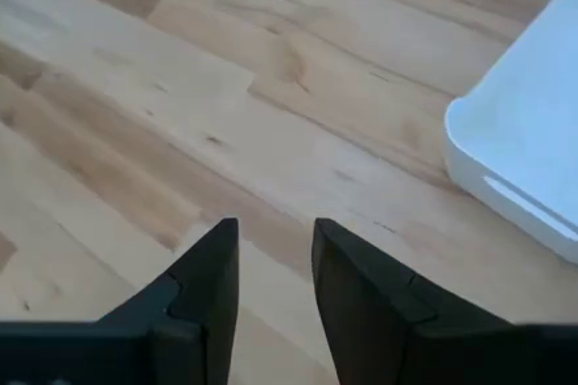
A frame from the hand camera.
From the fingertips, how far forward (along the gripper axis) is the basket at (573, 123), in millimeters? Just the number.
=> 196
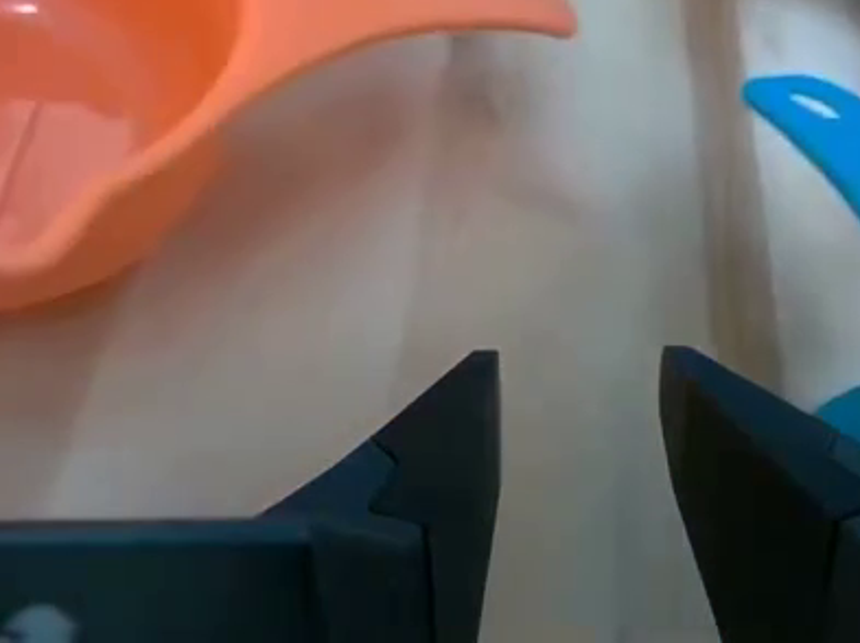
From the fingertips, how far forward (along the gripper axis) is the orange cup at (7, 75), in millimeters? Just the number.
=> 18
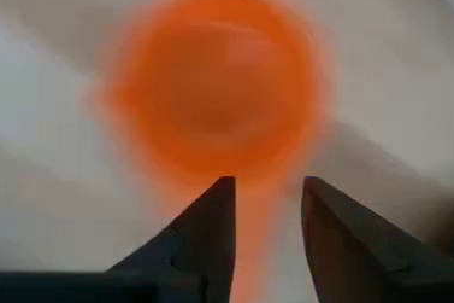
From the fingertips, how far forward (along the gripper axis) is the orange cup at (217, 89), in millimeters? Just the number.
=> 71
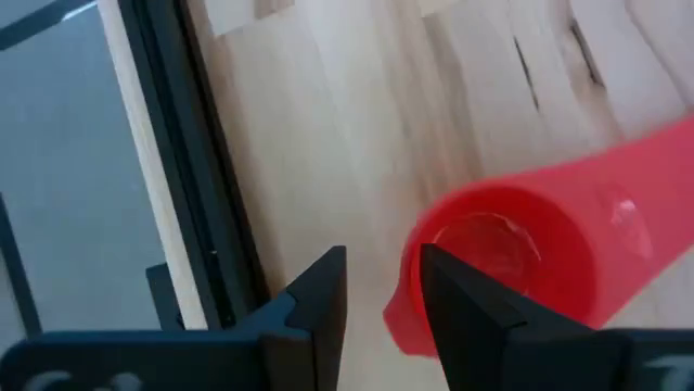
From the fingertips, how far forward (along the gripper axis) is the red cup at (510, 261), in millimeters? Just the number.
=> 13
